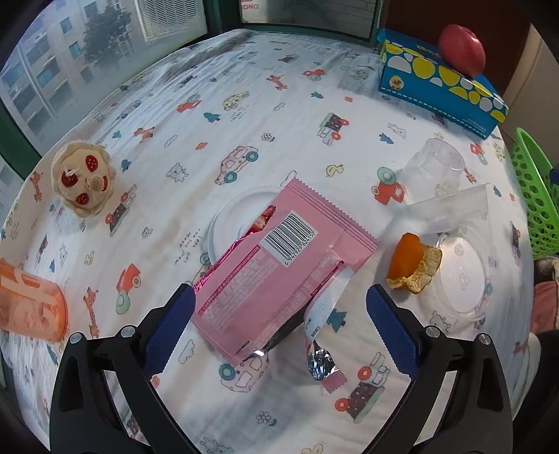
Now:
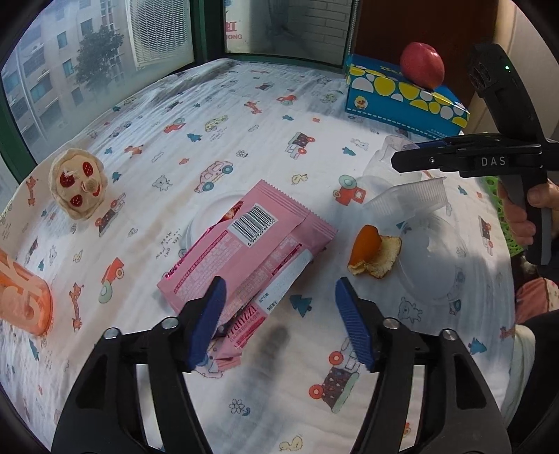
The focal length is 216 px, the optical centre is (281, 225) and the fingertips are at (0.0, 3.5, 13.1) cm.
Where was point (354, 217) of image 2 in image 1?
[394, 220]
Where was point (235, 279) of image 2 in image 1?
[271, 302]
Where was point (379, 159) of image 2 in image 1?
[419, 164]
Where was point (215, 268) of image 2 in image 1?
[246, 291]
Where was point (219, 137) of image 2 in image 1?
[240, 117]
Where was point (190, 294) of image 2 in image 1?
[218, 320]
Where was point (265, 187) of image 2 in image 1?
[300, 187]
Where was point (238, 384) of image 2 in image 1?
[266, 398]
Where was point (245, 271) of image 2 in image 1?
[282, 294]
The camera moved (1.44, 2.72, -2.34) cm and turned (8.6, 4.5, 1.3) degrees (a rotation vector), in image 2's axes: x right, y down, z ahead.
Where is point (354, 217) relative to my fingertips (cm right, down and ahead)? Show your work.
In image 1: (394, 220)
Lens distortion: large, but it has little effect on this depth
Without the rotation = (394, 220) rotated by (-8.6, -4.5, -1.3) degrees = (374, 250)
Disparity in y = 250 - 217 = 33 px
Pixels from centre = 250 - 225 = 25 px
Depth = (focal length * move down - pixels from centre * move ahead) / disparity = (216 * 2.72 - 25 * (-2.34)) / 33 = (587.52 - (-58.5)) / 33 = 646.02 / 33 = 19.6 cm
Right of the camera ≈ 7.0 cm
Down from the camera ≈ -0.8 cm
From the fingertips = (right, down, depth) - fingertips = (7.0, -0.8, 19.6) - (0.0, 3.5, 13.1) = (7.0, -4.3, 6.5) cm
Between the fingers? no
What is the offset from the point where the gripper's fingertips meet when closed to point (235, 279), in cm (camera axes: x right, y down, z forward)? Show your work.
In image 1: (271, 302)
Lens distortion: small
Without the rotation = (271, 302) rotated by (-8.6, -4.5, -1.3) degrees = (255, 342)
Disparity in y = 342 - 279 = 63 px
Pixels from centre = 342 - 225 = 117 px
Depth = (focal length * move down - pixels from centre * move ahead) / disparity = (216 * 2.72 - 117 * (-2.34)) / 63 = (587.52 - (-273.78)) / 63 = 861.3 / 63 = 13.7 cm
Right of the camera = (x - centre x) * depth / focal length = (235 - 281) * 13.7 / 216 = -2.9 cm
Down from the camera = (y - centre y) * depth / focal length = (279 - 225) * 13.7 / 216 = 3.4 cm
From the fingertips = (right, down, depth) - fingertips = (-2.9, 3.4, 13.7) - (0.0, 3.5, 13.1) = (-2.9, -0.1, 0.6) cm
Between the fingers? maybe
